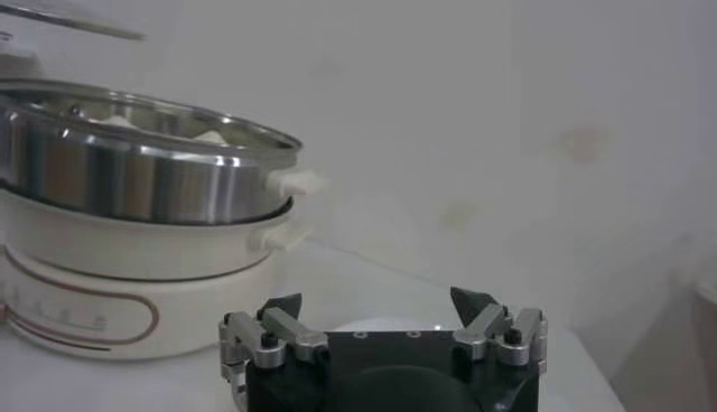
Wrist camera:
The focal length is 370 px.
i need the depth for the point at [449, 33]
I need it in millimetres. Just the number. Answer: 621
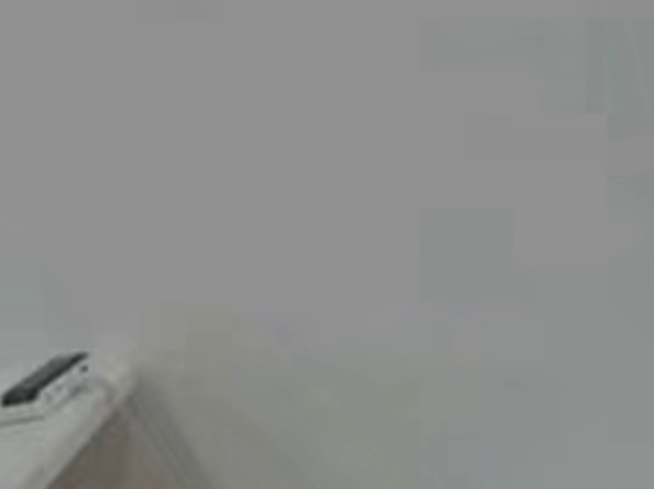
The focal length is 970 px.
i need the depth for the point at [57, 229]
I need it in millimetres. Just the number. Answer: 766
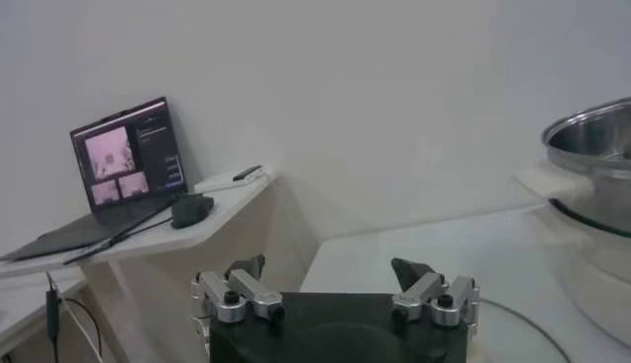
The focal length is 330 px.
i need the depth for the point at [474, 106]
I need it in millimetres. Just the number. Answer: 657
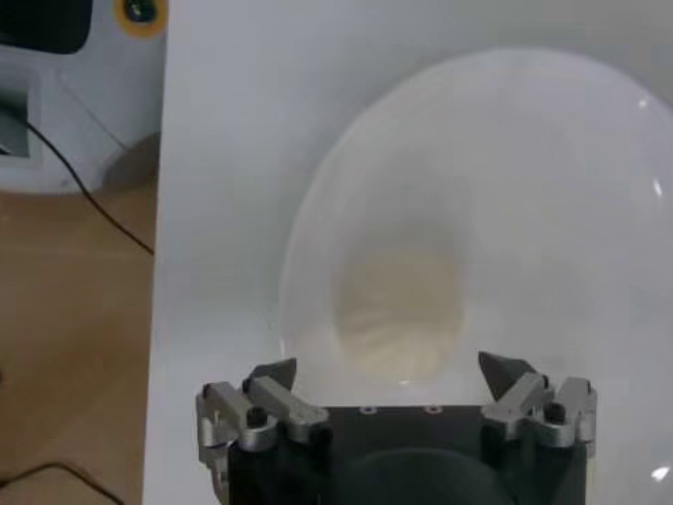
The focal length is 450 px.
i need the depth for the point at [185, 174]
I need it in millimetres. Just the number. Answer: 282
